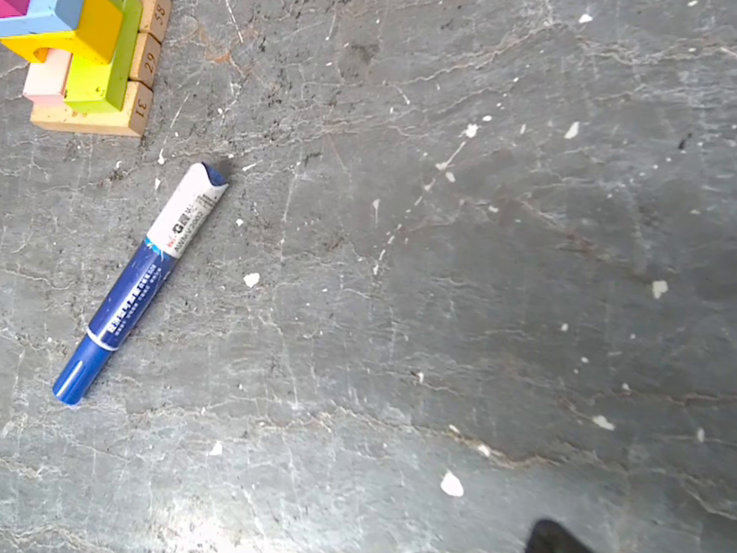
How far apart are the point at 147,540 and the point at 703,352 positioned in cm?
22.8

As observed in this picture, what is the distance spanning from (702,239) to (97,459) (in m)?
0.264

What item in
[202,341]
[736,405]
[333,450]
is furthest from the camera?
[202,341]

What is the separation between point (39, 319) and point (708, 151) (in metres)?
0.309

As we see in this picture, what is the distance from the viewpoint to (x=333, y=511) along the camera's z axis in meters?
0.232

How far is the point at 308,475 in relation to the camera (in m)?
0.237

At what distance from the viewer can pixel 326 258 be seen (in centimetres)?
25.0

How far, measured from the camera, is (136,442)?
25.6cm

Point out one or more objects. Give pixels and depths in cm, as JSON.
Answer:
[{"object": "worktop", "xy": [610, 240], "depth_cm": 22.7}, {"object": "tower", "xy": [80, 31], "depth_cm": 23.8}]

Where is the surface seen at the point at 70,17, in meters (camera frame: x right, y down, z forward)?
(-0.138, -0.112, 0.229)

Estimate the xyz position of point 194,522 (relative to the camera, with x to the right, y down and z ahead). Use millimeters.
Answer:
(-78, 100, 244)

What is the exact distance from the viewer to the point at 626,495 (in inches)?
8.40

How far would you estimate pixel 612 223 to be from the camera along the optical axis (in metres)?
0.228

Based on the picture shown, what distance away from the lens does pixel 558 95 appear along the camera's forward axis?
0.784ft

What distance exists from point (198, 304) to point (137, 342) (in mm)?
37

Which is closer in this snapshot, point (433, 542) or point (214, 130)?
point (433, 542)

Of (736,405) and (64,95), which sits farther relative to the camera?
(64,95)

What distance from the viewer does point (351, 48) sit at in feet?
0.865
